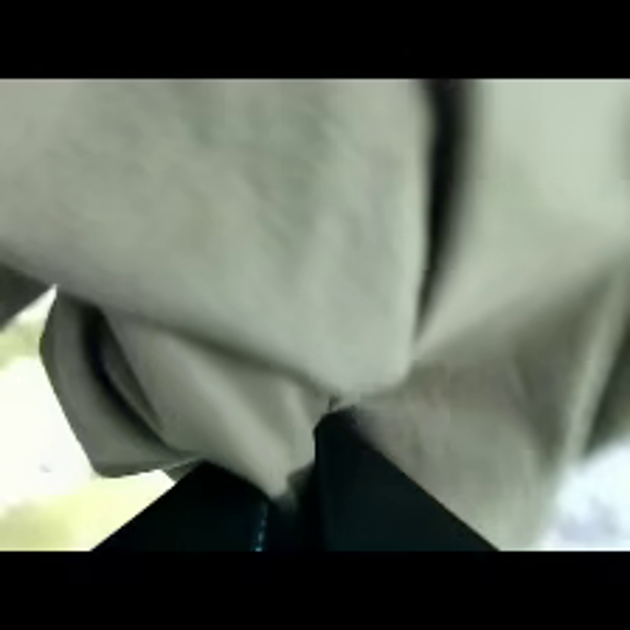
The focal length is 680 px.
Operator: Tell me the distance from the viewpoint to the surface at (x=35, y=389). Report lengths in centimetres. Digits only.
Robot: 20.3
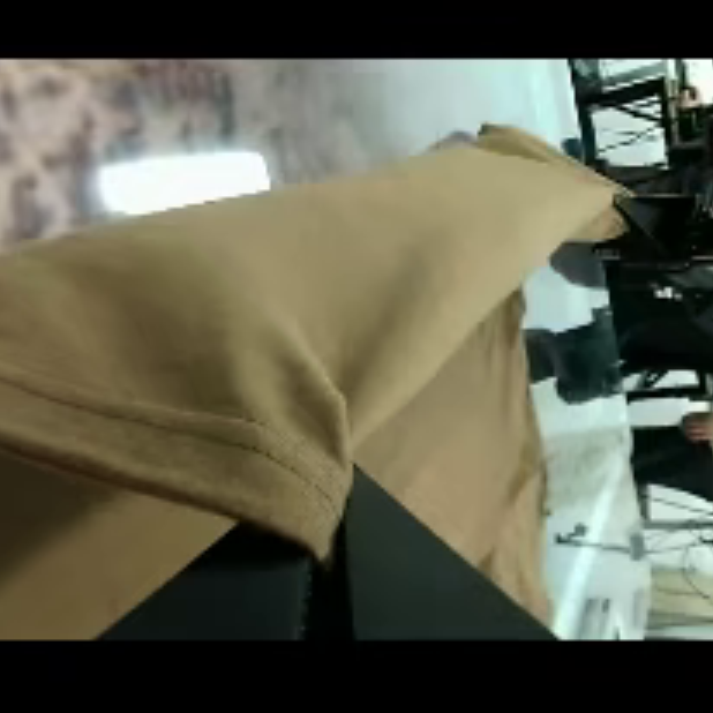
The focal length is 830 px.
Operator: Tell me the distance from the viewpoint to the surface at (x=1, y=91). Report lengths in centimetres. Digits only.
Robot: 29.6
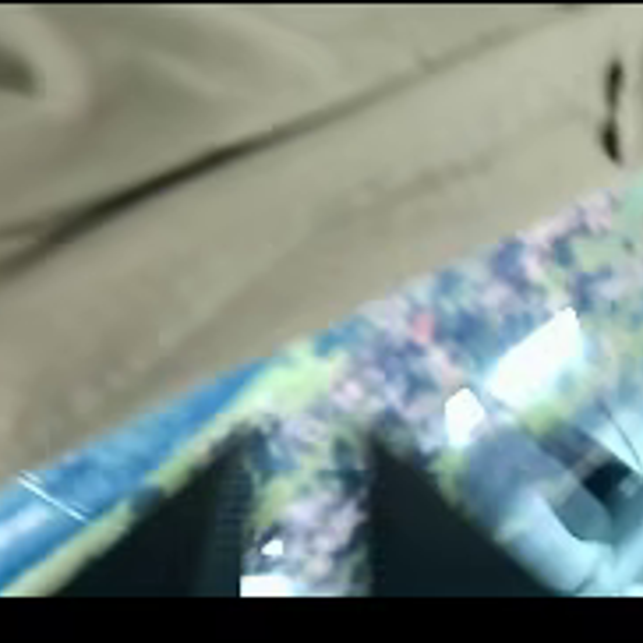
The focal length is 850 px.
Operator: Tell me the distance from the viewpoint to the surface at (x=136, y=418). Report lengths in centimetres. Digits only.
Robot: 33.8
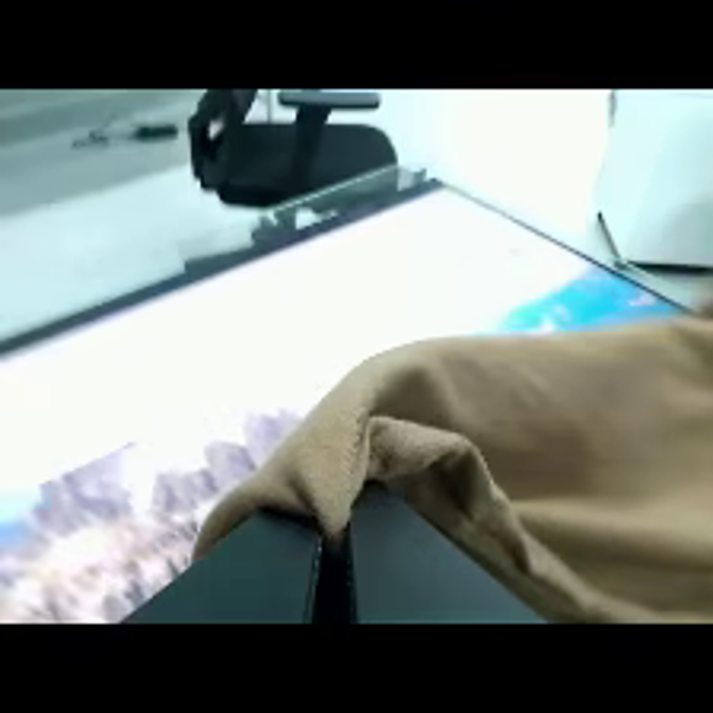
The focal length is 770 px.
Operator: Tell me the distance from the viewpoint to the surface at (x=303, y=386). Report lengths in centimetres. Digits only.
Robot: 99.0
